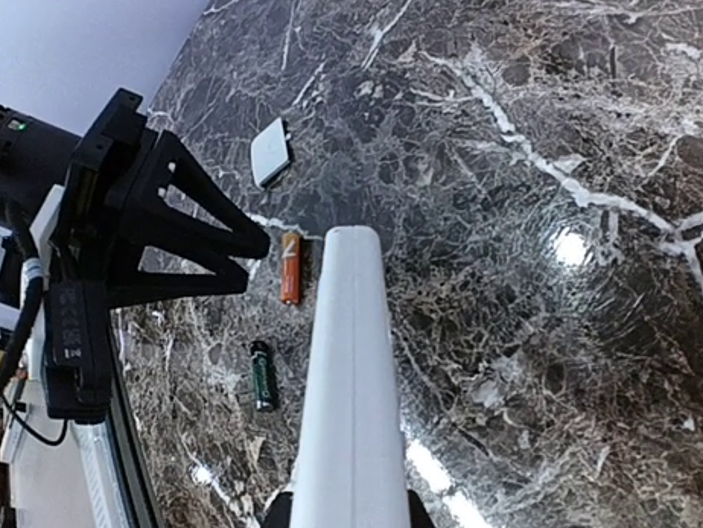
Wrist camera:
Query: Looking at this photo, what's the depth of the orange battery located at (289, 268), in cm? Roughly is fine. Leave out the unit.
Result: 30
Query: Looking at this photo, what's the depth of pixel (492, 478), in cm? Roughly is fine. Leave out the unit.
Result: 18
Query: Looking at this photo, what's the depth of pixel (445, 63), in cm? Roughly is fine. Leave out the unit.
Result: 26
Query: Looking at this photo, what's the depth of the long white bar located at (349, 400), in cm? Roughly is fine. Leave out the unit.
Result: 8
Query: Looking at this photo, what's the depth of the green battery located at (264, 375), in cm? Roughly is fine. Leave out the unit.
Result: 29
